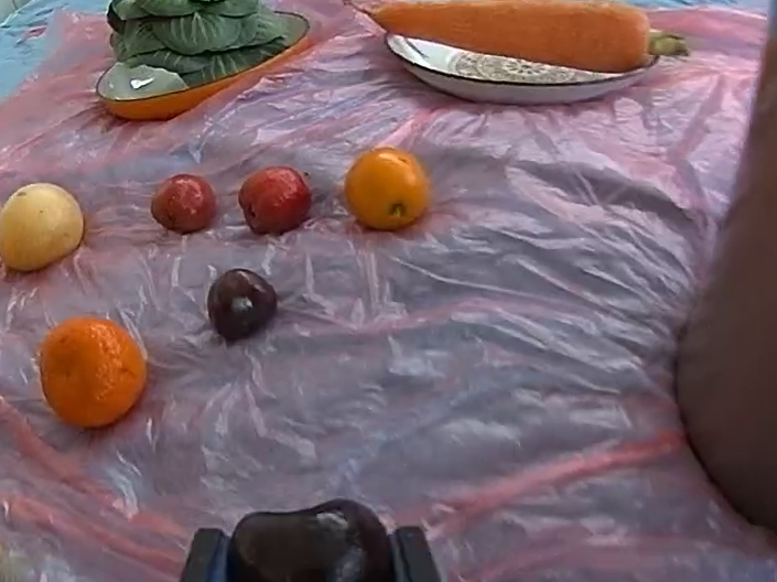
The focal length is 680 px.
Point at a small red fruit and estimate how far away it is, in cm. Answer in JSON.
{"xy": [273, 196], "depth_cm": 32.0}
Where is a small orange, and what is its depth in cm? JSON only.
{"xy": [90, 365], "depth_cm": 25.8}
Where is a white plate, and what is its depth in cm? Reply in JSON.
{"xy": [457, 72], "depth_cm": 38.7}
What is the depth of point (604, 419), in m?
0.219
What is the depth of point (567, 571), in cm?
18.5
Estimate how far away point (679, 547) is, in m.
0.181
